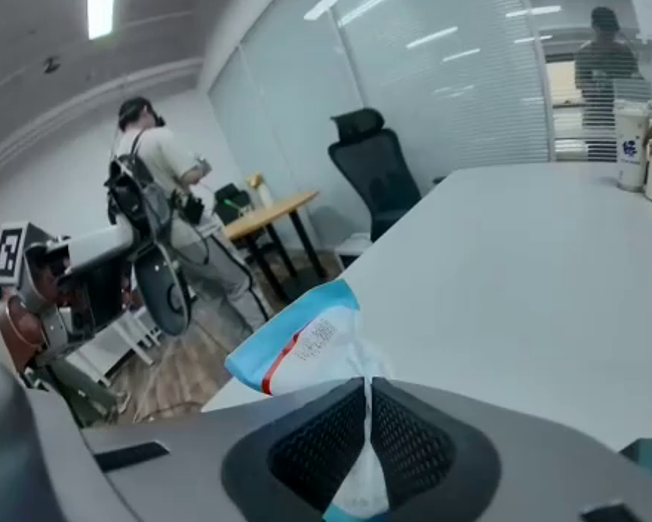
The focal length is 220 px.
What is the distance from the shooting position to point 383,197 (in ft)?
3.807

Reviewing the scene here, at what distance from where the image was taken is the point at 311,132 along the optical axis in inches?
68.65

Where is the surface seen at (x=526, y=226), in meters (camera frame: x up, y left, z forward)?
(0.063, -0.339, 0.286)

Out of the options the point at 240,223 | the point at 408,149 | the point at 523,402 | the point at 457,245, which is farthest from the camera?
the point at 240,223

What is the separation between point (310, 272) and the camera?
2215mm

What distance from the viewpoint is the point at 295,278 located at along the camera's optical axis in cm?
224.6

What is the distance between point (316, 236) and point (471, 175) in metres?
2.036

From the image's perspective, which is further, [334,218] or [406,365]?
[334,218]

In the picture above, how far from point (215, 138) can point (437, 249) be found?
11.004 feet

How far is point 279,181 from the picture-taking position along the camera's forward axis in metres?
2.444

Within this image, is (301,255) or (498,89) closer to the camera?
(498,89)

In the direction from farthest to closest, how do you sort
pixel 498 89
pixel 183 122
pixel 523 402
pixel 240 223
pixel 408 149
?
pixel 183 122 > pixel 240 223 > pixel 408 149 > pixel 498 89 > pixel 523 402

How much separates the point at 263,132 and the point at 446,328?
253.4 cm

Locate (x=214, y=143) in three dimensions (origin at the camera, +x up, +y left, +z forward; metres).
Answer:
(1.554, 1.537, 2.745)

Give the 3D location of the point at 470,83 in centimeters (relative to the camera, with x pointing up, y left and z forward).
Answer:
(92.8, -69.3, 81.4)

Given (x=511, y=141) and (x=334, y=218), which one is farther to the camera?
(x=334, y=218)

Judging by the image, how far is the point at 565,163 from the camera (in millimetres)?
430

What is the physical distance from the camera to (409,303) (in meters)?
0.267

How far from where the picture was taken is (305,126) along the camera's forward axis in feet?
5.738

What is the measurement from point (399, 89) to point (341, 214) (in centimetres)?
116.6

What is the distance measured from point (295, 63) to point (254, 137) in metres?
1.028

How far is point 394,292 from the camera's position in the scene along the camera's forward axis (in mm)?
296

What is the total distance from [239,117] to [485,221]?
2803 mm
